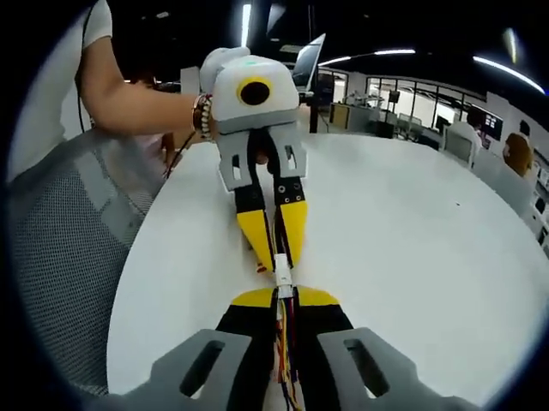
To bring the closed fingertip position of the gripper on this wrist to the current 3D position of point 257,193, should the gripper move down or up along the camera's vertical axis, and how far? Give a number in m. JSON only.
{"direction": "up", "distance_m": 0.068}

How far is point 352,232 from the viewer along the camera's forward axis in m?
0.20

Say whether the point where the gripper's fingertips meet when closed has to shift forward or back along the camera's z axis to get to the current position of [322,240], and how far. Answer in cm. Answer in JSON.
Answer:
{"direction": "forward", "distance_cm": 6.8}

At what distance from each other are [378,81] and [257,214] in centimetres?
682.2

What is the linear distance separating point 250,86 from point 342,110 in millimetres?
5336

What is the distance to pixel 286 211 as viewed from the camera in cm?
13.8

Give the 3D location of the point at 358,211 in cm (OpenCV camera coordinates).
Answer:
(10.7, 0.4, 23.8)

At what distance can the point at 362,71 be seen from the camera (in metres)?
4.43

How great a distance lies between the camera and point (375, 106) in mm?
4168

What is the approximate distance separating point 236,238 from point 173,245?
0.08 meters

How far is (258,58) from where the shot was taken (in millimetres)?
116

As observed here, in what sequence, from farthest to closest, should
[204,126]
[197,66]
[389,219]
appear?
1. [197,66]
2. [389,219]
3. [204,126]

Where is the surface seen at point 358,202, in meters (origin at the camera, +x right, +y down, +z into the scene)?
(0.117, -0.009, 0.257)

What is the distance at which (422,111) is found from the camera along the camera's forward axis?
3633mm

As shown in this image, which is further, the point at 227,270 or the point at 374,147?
the point at 374,147

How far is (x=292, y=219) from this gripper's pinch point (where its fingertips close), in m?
0.05

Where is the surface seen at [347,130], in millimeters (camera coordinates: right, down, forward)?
(1849, -2183, 4488)

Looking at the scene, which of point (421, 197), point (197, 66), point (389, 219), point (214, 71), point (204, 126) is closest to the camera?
point (214, 71)

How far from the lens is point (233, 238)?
0.20 meters

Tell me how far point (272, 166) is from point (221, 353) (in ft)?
0.50

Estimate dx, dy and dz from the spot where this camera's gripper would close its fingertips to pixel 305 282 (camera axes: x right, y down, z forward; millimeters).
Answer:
(10, 11, 24)

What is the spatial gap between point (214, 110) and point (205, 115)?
7.5cm

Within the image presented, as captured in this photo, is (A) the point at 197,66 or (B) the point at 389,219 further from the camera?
(A) the point at 197,66

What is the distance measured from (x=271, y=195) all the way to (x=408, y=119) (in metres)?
5.72

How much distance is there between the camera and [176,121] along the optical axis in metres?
0.21

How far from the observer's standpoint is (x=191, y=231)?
20.1cm
